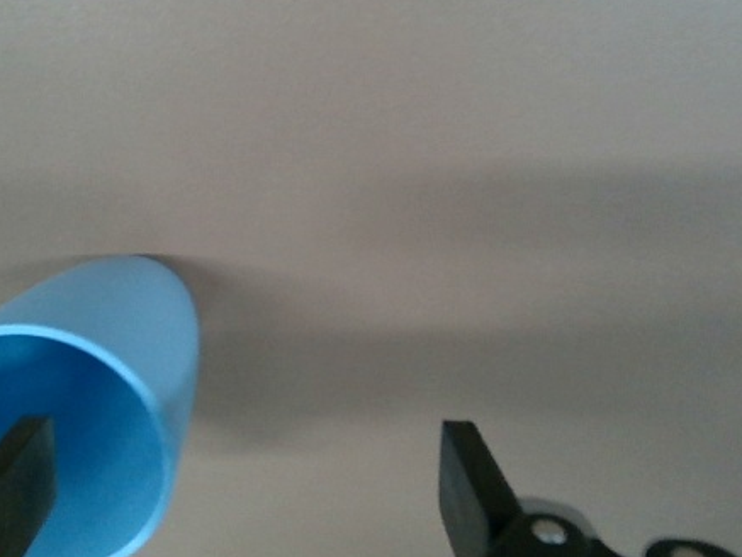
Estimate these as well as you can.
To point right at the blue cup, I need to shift 4.3cm to the left and 1.7cm up.
